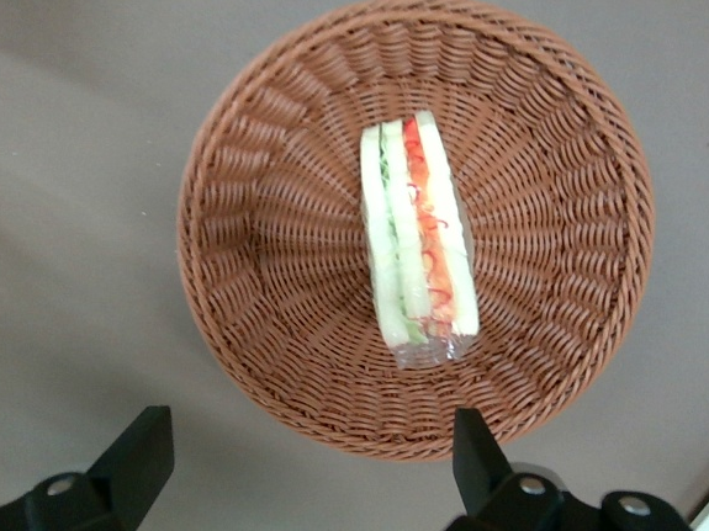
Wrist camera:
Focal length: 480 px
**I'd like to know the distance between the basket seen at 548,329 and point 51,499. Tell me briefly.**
Close to 30.7 cm.

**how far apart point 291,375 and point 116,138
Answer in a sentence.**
The distance is about 21.3 cm.

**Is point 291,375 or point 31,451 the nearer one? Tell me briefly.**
Point 291,375, by the look of it.

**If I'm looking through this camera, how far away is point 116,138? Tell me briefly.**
Roughly 34.4 cm from the viewpoint.

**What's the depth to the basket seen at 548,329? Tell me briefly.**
Somewhere near 33.3 cm.

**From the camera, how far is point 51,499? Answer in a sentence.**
Its depth is about 9.9 cm.

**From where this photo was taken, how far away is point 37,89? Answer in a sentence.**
Its depth is about 33.9 cm.

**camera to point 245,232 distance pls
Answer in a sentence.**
I'd say 34.0 cm.

